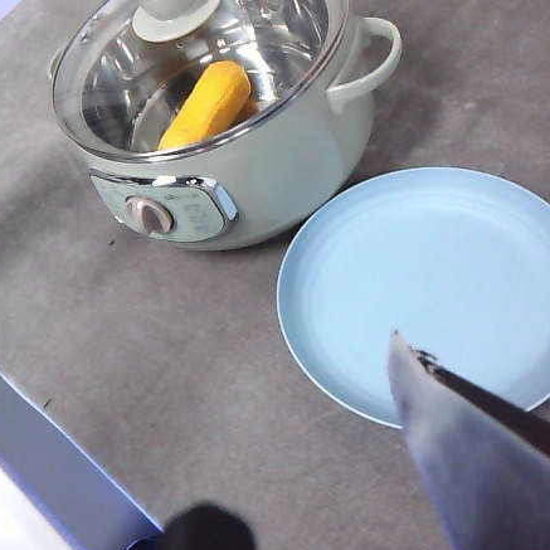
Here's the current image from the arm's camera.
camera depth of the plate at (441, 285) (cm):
40.2
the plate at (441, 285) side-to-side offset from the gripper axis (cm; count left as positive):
-17.2
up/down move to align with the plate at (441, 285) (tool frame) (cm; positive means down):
9.6
